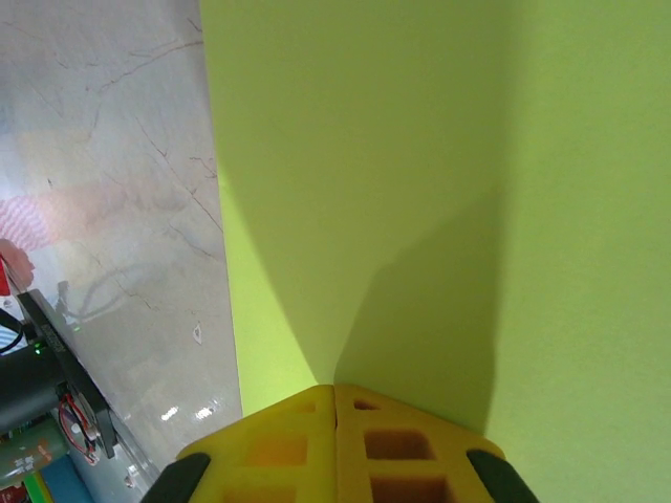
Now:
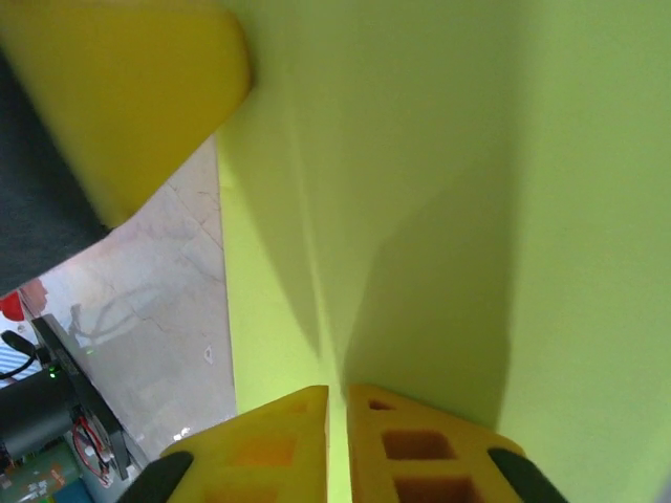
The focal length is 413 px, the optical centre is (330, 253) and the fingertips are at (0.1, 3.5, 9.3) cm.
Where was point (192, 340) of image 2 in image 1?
[180, 318]
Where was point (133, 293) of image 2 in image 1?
[120, 269]
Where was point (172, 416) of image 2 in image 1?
[160, 396]
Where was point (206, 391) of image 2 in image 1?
[194, 371]
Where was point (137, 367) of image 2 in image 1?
[125, 345]
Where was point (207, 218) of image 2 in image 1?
[198, 187]
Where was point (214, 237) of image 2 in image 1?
[206, 208]
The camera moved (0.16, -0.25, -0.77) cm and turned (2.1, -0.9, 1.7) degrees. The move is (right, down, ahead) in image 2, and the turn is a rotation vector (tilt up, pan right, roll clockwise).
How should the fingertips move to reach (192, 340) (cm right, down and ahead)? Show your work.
In image 1: (180, 318)
Lens distortion: small
Without the rotation = (180, 318) rotated by (-2.1, 0.9, -1.7) degrees = (189, 338)
Disparity in x = 189 − 192 = -3 px, too small to triangulate
Depth ≈ 15.3 cm
Right of the camera = (x − centre x) × depth / focal length = (192 − 330) × 15.3 / 413 = -5.1 cm
Down from the camera = (y − centre y) × depth / focal length = (340 − 253) × 15.3 / 413 = 3.2 cm
From the fingertips = (right, down, depth) − fingertips = (-5.1, 3.2, 15.3) − (0.1, 3.5, 9.3) = (-5.2, -0.3, 6.0) cm
Would the fingertips close on that exact spot? no
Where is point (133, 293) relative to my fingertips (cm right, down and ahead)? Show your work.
In image 1: (120, 269)
Lens distortion: small
Without the rotation = (120, 269) rotated by (-2.1, 0.9, -1.7) degrees = (128, 290)
Disparity in x = 128 − 133 = -5 px, too small to triangulate
Depth ≈ 18.3 cm
Right of the camera = (x − centre x) × depth / focal length = (133 − 330) × 18.3 / 413 = -8.7 cm
Down from the camera = (y − centre y) × depth / focal length = (293 − 253) × 18.3 / 413 = 1.8 cm
From the fingertips = (right, down, depth) − fingertips = (-8.7, 1.8, 18.3) − (0.1, 3.5, 9.3) = (-8.8, -1.7, 9.0) cm
Would the fingertips close on that exact spot? no
